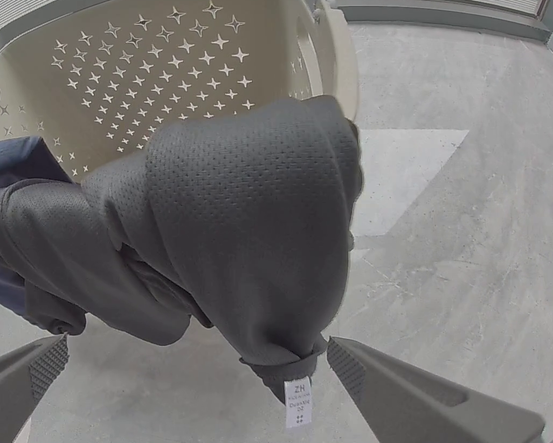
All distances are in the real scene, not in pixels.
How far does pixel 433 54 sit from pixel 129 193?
2.775 feet

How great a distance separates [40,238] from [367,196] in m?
0.468

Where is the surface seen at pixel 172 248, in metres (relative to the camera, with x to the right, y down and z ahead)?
(-0.035, 0.010, 0.090)

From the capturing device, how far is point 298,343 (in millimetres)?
158

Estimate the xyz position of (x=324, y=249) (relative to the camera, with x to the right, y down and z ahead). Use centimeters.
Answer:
(1.7, 0.9, 9.9)

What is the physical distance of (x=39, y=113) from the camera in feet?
0.911

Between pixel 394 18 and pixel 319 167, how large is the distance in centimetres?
90.1

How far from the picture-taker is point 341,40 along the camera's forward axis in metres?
0.122

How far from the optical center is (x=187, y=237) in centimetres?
8.8

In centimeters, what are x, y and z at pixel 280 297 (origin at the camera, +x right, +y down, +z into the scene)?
(0.2, 3.1, 11.6)

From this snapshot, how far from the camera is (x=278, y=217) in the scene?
87 mm

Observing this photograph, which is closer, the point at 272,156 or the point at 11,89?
the point at 272,156

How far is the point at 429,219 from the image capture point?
18.55 inches

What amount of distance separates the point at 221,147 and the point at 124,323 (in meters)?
0.203

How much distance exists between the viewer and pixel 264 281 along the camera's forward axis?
10.6cm

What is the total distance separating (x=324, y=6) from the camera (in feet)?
0.446

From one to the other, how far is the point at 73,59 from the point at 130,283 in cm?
31.9

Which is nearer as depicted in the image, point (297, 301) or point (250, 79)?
point (297, 301)

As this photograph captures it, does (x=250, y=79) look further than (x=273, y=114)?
Yes

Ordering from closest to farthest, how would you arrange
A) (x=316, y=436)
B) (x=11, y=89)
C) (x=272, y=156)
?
(x=272, y=156)
(x=11, y=89)
(x=316, y=436)

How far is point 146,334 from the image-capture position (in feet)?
0.821

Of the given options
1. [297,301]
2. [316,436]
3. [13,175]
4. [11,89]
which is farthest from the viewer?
[316,436]

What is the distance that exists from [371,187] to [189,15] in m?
0.389
